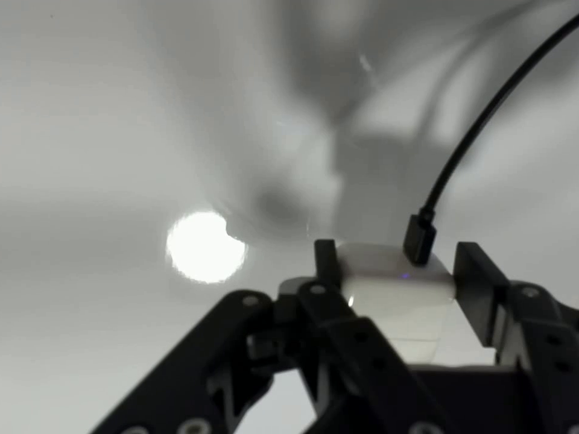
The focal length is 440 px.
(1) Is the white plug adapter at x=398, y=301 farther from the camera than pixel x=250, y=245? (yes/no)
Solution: No
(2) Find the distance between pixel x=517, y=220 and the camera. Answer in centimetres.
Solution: 21.2 centimetres
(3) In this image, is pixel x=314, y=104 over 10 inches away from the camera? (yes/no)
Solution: No
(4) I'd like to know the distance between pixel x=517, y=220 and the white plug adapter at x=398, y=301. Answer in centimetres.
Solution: 9.6 centimetres
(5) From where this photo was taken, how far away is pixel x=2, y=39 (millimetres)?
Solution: 178 millimetres
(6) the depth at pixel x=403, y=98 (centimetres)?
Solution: 18.5 centimetres
